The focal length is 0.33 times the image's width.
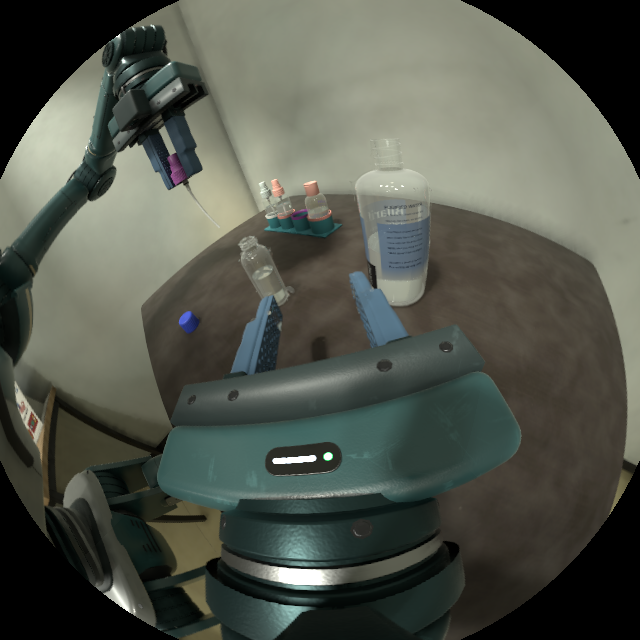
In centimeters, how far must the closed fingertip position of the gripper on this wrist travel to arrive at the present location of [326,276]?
13.4

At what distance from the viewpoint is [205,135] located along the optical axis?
51.5 centimetres

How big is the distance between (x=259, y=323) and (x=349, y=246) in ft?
0.799

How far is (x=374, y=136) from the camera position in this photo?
13.58 inches

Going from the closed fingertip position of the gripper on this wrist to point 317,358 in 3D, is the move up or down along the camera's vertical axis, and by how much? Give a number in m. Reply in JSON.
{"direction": "down", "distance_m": 0.054}

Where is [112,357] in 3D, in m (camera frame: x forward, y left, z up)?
(0.558, 0.858, -0.155)

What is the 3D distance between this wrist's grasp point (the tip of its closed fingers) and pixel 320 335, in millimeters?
73

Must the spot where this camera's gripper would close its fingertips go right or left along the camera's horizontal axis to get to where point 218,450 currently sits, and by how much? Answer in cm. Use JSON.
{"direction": "left", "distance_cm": 2.5}

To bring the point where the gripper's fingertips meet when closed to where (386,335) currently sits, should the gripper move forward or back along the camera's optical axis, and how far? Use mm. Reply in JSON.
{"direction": "back", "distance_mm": 66}

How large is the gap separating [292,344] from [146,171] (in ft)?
2.747

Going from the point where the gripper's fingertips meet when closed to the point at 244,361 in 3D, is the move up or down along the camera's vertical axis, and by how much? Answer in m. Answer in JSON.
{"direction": "down", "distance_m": 0.038}

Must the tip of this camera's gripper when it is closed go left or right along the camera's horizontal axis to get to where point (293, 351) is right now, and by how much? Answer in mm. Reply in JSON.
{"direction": "left", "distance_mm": 23}

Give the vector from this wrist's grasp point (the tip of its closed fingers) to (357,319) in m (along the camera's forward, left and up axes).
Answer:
(0.066, -0.043, -0.017)

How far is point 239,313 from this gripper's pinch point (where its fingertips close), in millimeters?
164

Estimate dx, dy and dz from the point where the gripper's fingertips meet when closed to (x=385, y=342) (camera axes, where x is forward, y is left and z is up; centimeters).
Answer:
(-6.9, -3.1, -2.7)

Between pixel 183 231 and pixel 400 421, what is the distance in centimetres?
90.4

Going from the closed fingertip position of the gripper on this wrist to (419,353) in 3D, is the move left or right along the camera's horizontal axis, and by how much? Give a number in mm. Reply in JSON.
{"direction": "right", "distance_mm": 34}

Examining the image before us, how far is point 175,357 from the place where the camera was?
0.831 ft

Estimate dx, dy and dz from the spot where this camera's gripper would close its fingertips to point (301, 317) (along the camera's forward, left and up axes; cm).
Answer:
(8.8, 1.7, -1.5)

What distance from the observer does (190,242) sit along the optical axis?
0.695 meters
